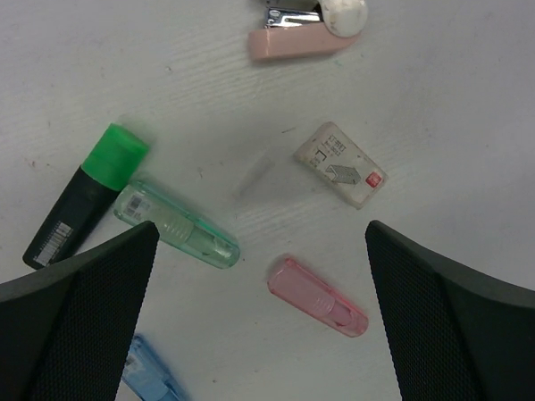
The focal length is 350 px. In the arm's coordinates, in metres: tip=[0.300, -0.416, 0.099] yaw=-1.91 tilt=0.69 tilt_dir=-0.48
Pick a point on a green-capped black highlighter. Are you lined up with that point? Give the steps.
Green-capped black highlighter: pixel (85, 196)
Going straight down, the gripper lands at: (247, 204)
Error right in the image ≈ -0.097 m
Error up in the image ≈ 0.009 m
Image right, in the arm's axes = (cos(yaw), sin(yaw)) = (cos(-1.91), sin(-1.91)) = (-0.333, -0.943)
Image up, in the arm's axes = (-sin(yaw), cos(yaw)) = (0.943, -0.333)
Move = error right · image right + error up · image up = -0.097 · (-0.333, -0.943) + 0.009 · (0.943, -0.333) = (0.041, 0.088) m
New position = tip + move = (0.300, -0.416) + (0.041, 0.088) = (0.341, -0.328) m
Distance to move = √(0.041² + 0.088²) = 0.097 m
Lined up (within 0.02 m)? 0.097 ≥ 0.02, so no
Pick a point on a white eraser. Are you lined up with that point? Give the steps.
White eraser: pixel (341, 164)
Going straight down, the gripper lands at: (247, 204)
Error right in the image ≈ 0.058 m
Error up in the image ≈ 0.027 m
Image right, in the arm's axes = (cos(yaw), sin(yaw)) = (cos(-1.91), sin(-1.91)) = (-0.333, -0.943)
Image up, in the arm's axes = (-sin(yaw), cos(yaw)) = (0.943, -0.333)
Move = error right · image right + error up · image up = 0.058 · (-0.333, -0.943) + 0.027 · (0.943, -0.333) = (0.006, -0.064) m
New position = tip + move = (0.300, -0.416) + (0.006, -0.064) = (0.306, -0.480) m
Distance to move = √(0.006² + (-0.064)²) = 0.064 m
Lined up (within 0.02 m)? 0.064 ≥ 0.02, so no
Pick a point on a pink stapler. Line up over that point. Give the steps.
Pink stapler: pixel (306, 23)
Going straight down, the gripper lands at: (247, 204)
Error right in the image ≈ 0.033 m
Error up in the image ≈ 0.108 m
Image right, in the arm's axes = (cos(yaw), sin(yaw)) = (cos(-1.91), sin(-1.91)) = (-0.333, -0.943)
Image up, in the arm's axes = (-sin(yaw), cos(yaw)) = (0.943, -0.333)
Move = error right · image right + error up · image up = 0.033 · (-0.333, -0.943) + 0.108 · (0.943, -0.333) = (0.091, -0.067) m
New position = tip + move = (0.300, -0.416) + (0.091, -0.067) = (0.391, -0.483) m
Distance to move = √(0.091² + (-0.067)²) = 0.113 m
Lined up before the move (within 0.02 m)? 0.113 ≥ 0.02, so no
